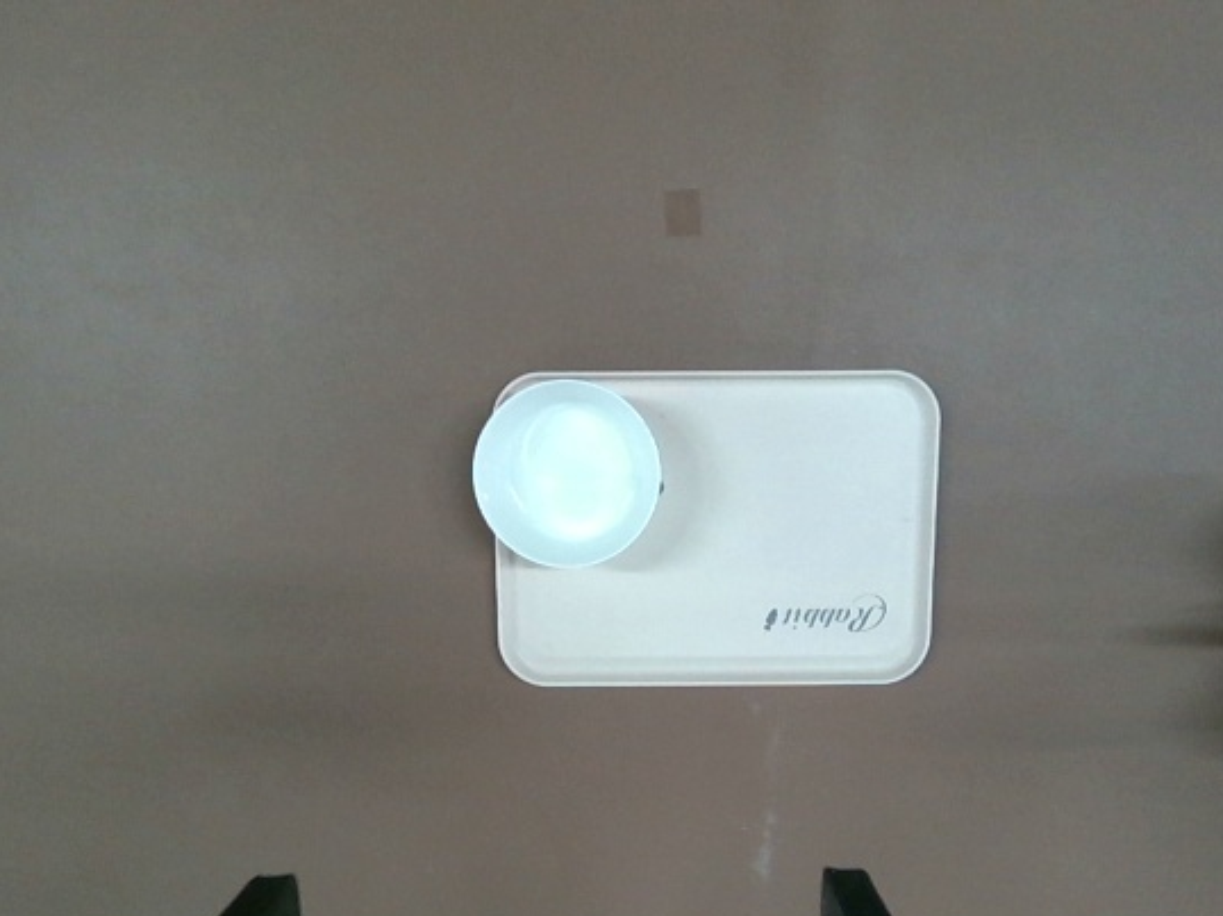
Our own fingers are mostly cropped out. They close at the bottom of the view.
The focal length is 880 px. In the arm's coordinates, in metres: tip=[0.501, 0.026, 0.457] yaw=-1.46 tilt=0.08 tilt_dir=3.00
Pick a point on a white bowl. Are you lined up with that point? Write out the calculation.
White bowl: at (564, 460)
Spot straight below the gripper: (618, 543)
Offset right in the image ~ -0.035 m
Offset up in the image ~ 0.054 m
Image right, in the arm's axes = (cos(yaw), sin(yaw)) = (cos(-1.46), sin(-1.46)) = (0.111, -0.994)
Image up, in the arm's axes = (-sin(yaw), cos(yaw)) = (0.994, 0.111)
Move = offset right * image right + offset up * image up = -0.035 * (0.111, -0.994) + 0.054 * (0.994, 0.111) = (0.050, 0.041) m
Goal = tip + move = (0.501, 0.026) + (0.050, 0.041) = (0.551, 0.067) m
Distance to move = sqrt(0.050**2 + 0.041**2) = 0.065 m
Lined up (within 0.02 m)? 0.065 >= 0.02, so no
